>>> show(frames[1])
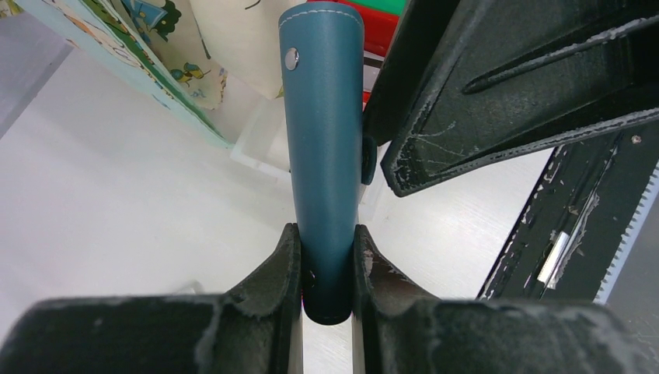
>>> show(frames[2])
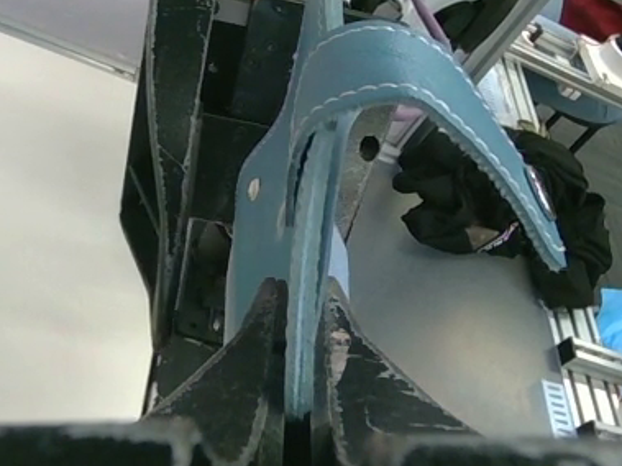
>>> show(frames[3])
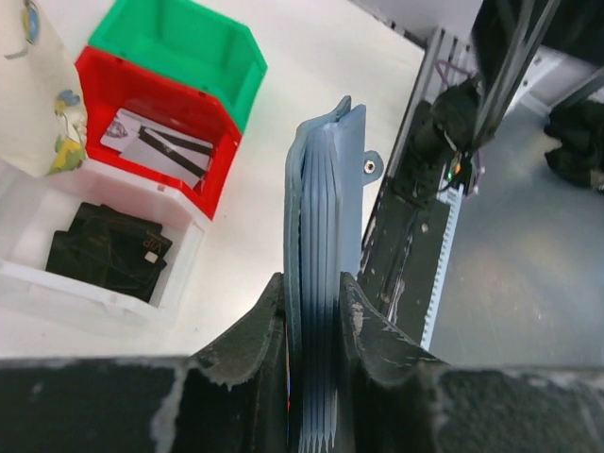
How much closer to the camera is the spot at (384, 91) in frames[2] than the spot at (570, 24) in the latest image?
0.087 m
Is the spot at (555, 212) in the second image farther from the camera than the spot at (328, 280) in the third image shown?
Yes
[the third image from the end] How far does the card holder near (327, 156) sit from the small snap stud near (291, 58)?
0.032 m
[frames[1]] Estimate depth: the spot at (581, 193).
0.428 m
